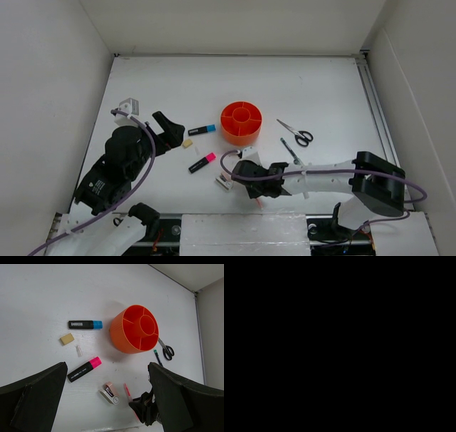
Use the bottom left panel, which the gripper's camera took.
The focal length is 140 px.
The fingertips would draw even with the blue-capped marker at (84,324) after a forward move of 23 cm.
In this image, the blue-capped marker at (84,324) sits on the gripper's left.
